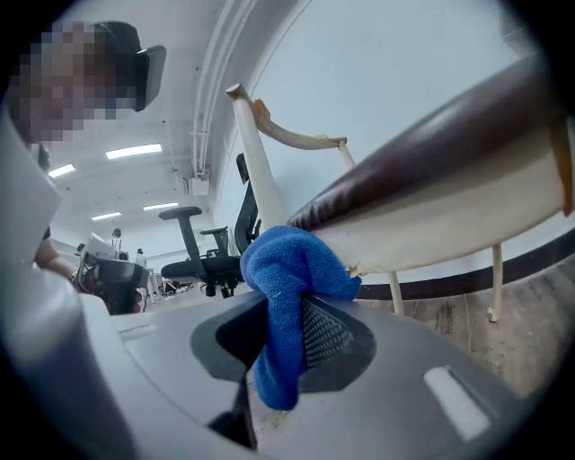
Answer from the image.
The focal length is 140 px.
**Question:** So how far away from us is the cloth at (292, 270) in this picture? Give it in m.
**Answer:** Around 0.094 m.

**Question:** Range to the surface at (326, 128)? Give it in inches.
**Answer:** Its depth is about 25.2 in.

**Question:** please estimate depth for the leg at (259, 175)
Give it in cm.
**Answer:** The camera is 15.9 cm from the leg at (259, 175).

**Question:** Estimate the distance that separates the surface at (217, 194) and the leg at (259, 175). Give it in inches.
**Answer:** Straight line: 144.6 in.

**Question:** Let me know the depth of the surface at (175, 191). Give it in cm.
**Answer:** 366.5 cm from the camera.

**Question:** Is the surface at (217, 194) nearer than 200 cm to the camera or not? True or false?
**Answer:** False

